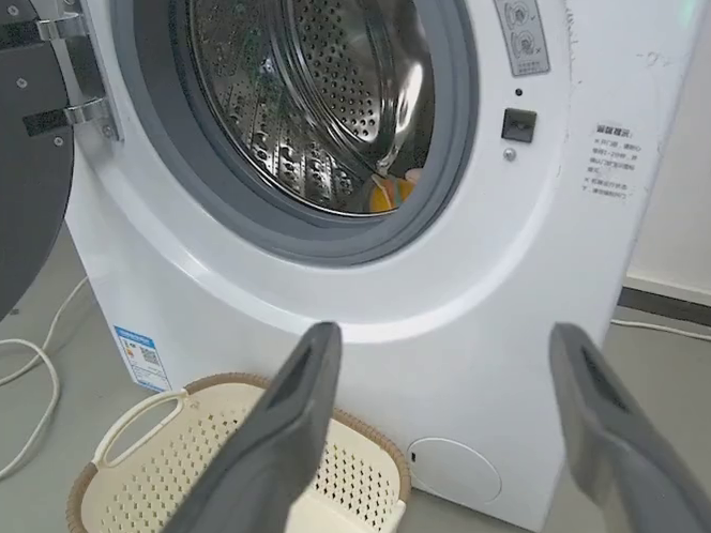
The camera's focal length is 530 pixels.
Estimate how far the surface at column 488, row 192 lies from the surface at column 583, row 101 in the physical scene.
104 mm

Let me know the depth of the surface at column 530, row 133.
368 mm

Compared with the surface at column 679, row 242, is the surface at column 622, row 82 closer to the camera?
yes

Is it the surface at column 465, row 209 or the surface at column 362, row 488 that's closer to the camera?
the surface at column 465, row 209

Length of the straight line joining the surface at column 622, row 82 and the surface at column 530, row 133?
73 mm

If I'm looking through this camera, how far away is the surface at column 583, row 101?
323 mm

